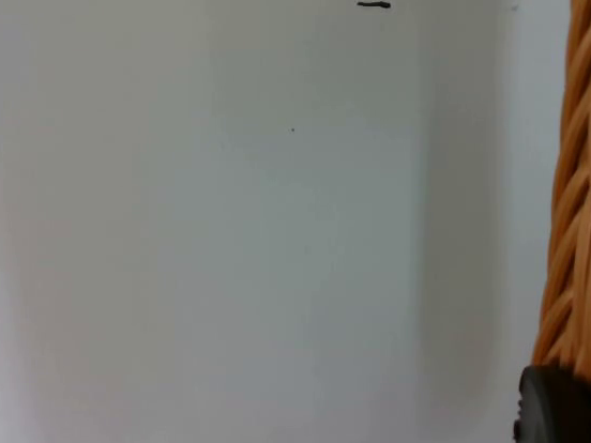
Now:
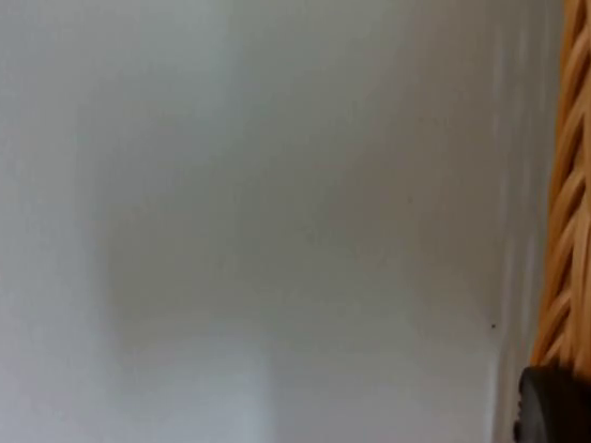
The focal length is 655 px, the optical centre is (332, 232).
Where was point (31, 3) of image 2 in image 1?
out of view
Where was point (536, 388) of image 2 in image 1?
on the gripper
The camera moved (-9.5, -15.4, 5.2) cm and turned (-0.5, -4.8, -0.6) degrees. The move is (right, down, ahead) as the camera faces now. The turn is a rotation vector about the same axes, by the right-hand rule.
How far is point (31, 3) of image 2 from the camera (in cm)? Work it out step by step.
Same point in image 1: out of view, so can't triangulate
Depth by eye ≈ 9.7 cm
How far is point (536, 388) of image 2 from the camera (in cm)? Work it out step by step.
Same point in image 1: it moves with the camera, so can't triangulate
Depth by eye ≈ 11.6 cm
